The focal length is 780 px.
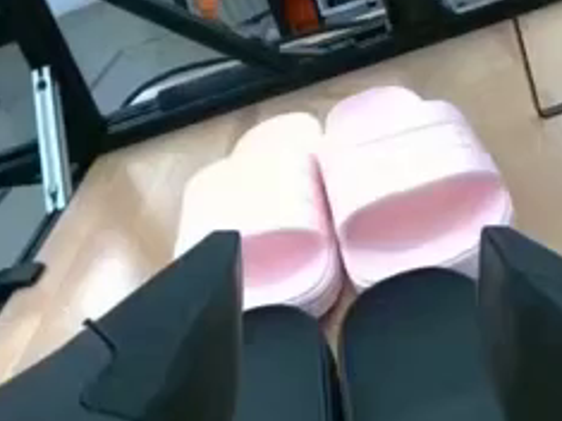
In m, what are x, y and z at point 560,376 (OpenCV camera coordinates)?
(0.029, 0.017, 0.082)

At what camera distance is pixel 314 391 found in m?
0.335

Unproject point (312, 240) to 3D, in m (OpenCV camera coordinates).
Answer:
(0.017, 0.016, 0.431)

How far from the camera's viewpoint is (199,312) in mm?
79

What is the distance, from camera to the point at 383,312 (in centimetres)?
36.2

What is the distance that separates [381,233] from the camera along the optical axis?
1.376 ft

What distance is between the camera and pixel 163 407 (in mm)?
66

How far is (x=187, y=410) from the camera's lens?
2.95 inches

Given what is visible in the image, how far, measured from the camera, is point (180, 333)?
0.242 feet

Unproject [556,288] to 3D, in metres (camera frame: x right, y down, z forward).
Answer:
(0.030, 0.008, 0.085)

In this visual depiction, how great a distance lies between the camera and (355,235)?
42.0cm

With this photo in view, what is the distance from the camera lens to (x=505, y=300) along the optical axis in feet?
0.312
